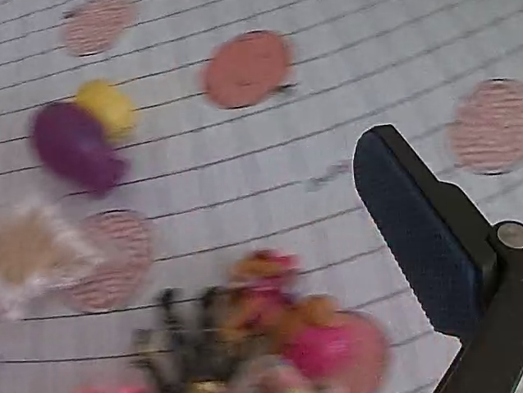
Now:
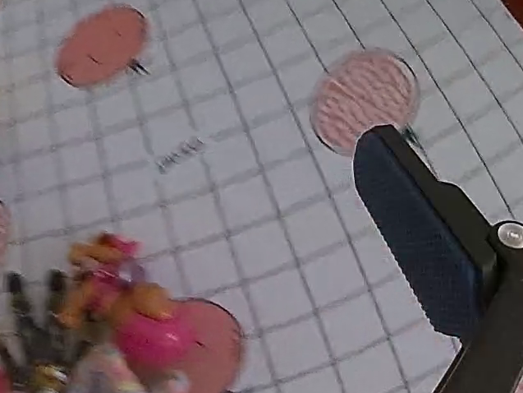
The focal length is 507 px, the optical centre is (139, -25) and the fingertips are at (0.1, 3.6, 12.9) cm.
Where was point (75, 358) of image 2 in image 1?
[228, 372]
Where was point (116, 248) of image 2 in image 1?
[275, 263]
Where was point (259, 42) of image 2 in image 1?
[397, 69]
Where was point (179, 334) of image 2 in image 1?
[344, 343]
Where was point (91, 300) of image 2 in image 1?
[253, 314]
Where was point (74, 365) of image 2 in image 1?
[229, 379]
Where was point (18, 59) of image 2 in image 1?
[158, 78]
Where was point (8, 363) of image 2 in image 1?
[158, 380]
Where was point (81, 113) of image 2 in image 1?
[229, 132]
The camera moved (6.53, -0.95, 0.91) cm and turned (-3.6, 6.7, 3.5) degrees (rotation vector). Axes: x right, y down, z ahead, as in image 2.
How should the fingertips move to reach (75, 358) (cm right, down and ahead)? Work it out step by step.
Same point in image 1: (228, 372)
Lens distortion: too large to triangulate
Depth by eye: about 20.0 cm
Right of the camera: about -3.3 cm
Down from the camera: about 19.2 cm
Offset = (right, down, depth) - fingertips = (-3.3, 19.2, 20.0) - (0.1, 3.6, 12.9) = (-3.4, 15.6, 7.1) cm
Between the fingers? no
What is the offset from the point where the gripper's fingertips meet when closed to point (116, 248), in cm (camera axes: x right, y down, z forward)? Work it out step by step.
Same point in image 1: (275, 263)
Lens distortion: too large to triangulate
Depth by eye: about 24.5 cm
Right of the camera: about -1.3 cm
Down from the camera: about 14.7 cm
Offset = (right, down, depth) - fingertips = (-1.3, 14.7, 24.5) - (0.1, 3.6, 12.9) = (-1.4, 11.1, 11.6) cm
Between the fingers? no
